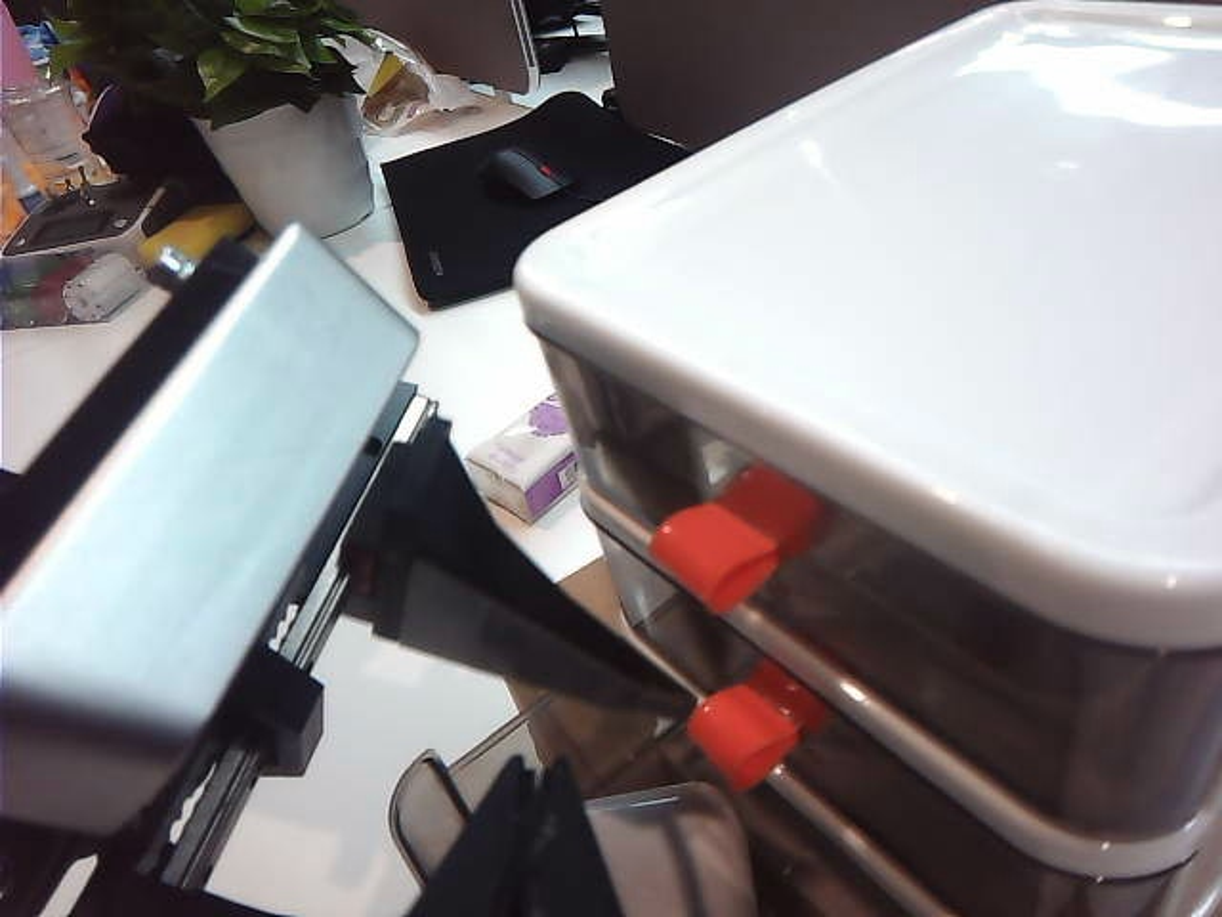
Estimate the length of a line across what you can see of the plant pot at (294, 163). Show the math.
Real span ≈ 12.9 cm
Edges: (236, 183), (365, 158)
Span in the image = √((365 - 236)² + (183 - 158)²) = 131 px
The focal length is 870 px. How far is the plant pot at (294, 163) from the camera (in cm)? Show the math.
Distance from the camera = focal length × real span / span in the image = 870 × 12.9 / 131 = 85.7 cm
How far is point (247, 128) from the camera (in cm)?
81.5
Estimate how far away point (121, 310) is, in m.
0.85
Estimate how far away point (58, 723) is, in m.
0.09
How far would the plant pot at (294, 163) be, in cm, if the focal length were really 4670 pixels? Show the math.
Distance from the camera = focal length × real span / span in the image = 4670 × 12.9 / 131 = 459.9 cm
